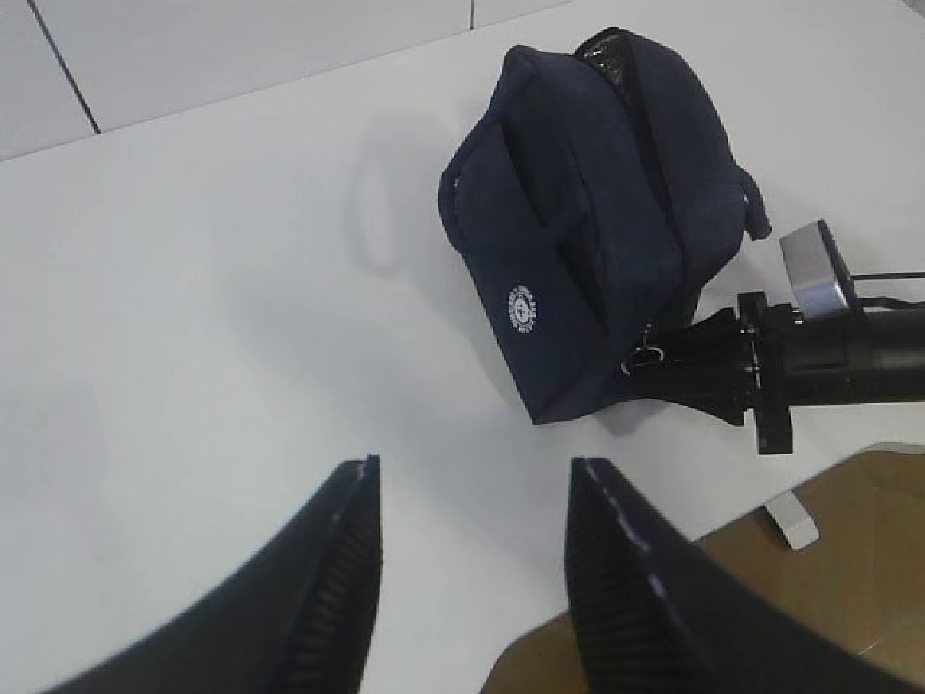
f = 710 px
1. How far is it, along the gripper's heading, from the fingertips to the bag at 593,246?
roughly 32.3 cm
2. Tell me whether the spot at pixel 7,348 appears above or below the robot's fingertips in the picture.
above
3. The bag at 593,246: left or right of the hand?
right
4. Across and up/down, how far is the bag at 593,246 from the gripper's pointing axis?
right by 7.6 cm and down by 3.9 cm
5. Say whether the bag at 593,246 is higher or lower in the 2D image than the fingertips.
higher
